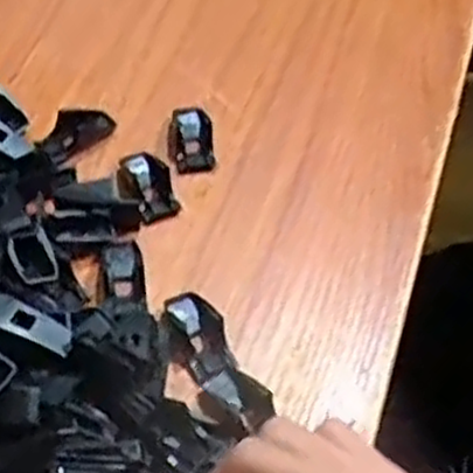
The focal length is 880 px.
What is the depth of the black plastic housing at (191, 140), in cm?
43.7
